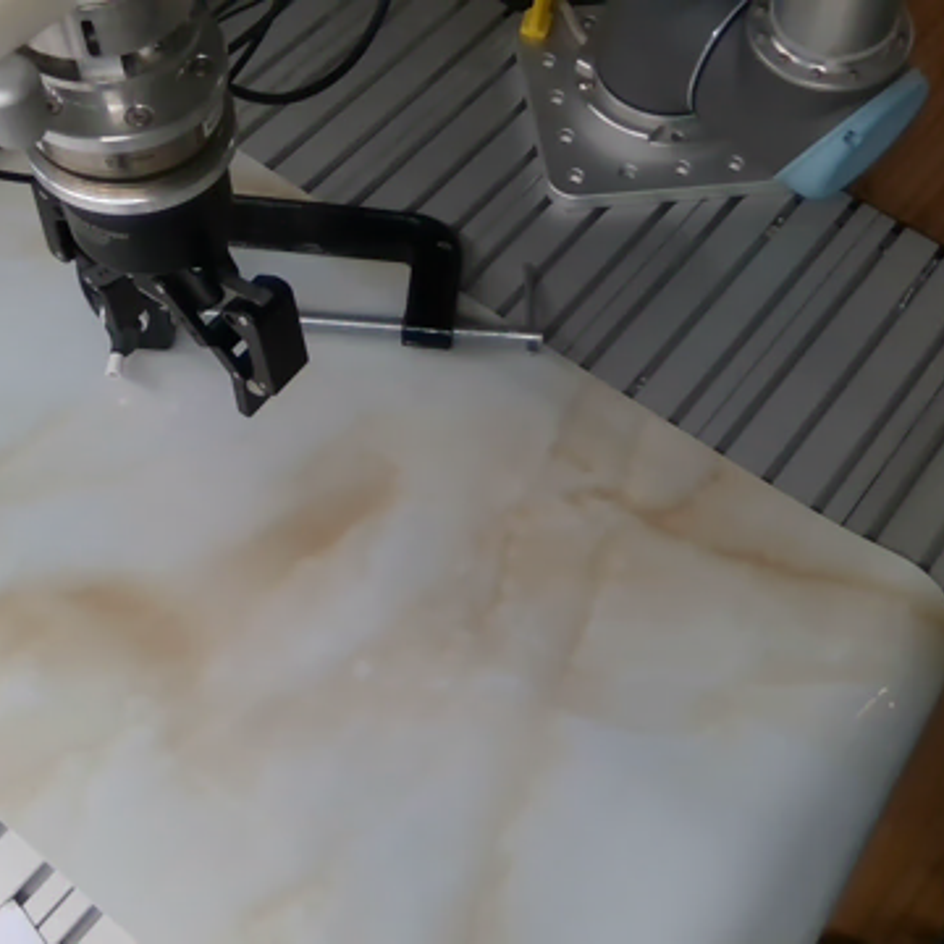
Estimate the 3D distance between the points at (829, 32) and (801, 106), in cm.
6.3
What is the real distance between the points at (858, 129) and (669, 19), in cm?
16.9
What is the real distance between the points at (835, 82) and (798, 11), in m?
0.057
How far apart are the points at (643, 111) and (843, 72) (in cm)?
20.1
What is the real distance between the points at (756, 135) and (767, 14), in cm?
9.2
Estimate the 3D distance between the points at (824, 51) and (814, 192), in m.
0.120
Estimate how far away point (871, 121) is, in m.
0.845
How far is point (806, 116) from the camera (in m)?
0.859
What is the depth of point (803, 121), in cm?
86.4
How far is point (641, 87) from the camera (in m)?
0.978
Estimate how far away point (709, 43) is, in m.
0.901
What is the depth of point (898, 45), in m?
0.822
